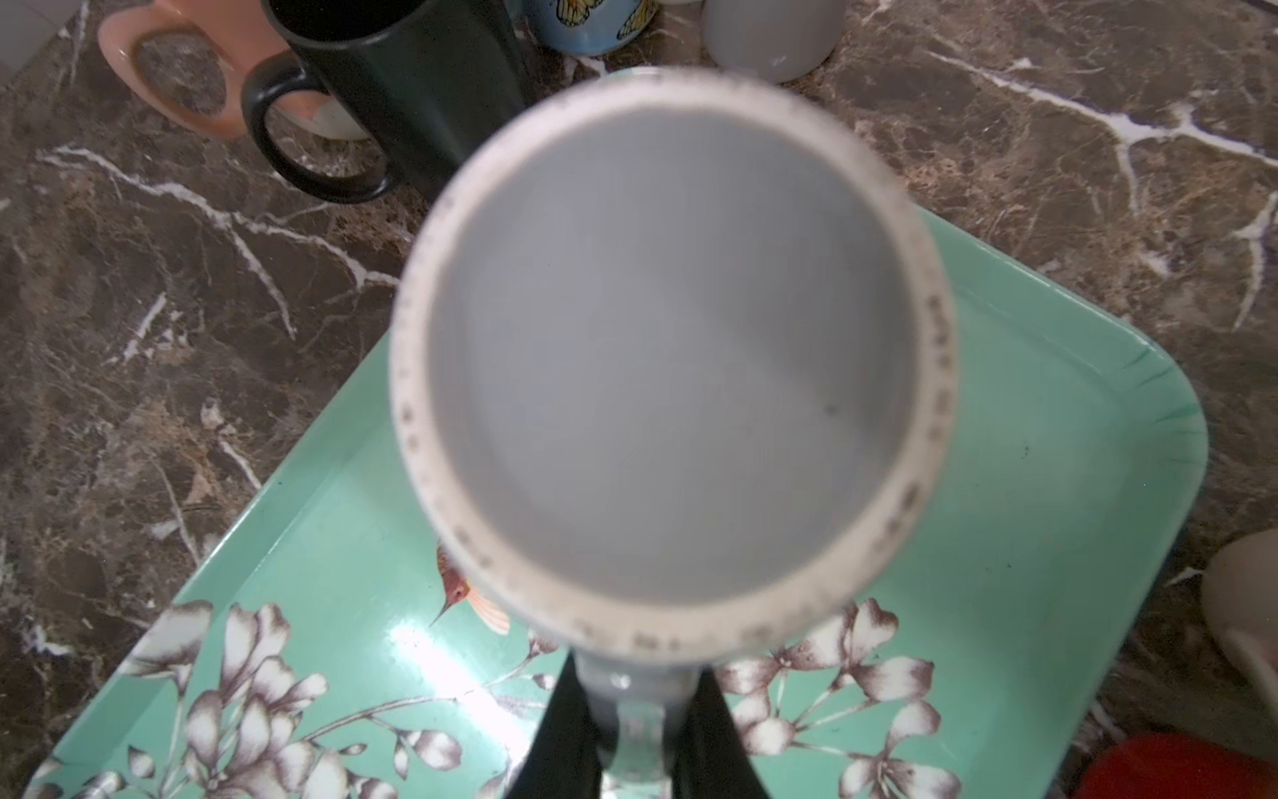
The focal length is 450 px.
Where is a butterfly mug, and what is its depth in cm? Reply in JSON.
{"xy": [574, 28], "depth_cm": 23.8}
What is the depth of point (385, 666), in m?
0.195
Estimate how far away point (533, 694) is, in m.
0.186
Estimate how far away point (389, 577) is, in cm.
20.3
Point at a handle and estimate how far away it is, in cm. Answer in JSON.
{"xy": [281, 76], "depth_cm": 17.5}
